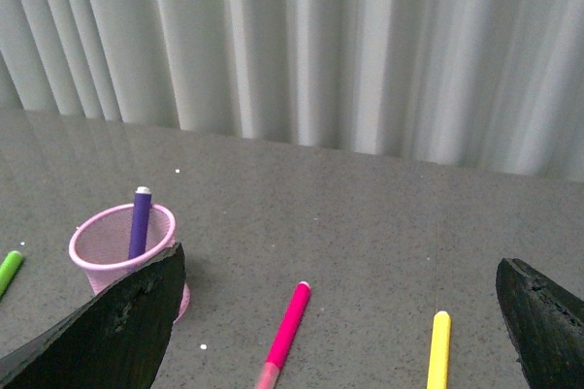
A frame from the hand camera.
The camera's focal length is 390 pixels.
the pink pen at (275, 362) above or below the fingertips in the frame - Below.
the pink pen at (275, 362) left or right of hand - Left.
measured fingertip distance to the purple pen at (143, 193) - 12.2 inches.
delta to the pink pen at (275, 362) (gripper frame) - Left 1.5 inches; down 9.1 inches; forward 5.1 inches.
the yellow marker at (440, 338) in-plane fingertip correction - Right 4.3 inches; down 9.0 inches.
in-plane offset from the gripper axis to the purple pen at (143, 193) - Left 6.5 inches; down 4.9 inches.
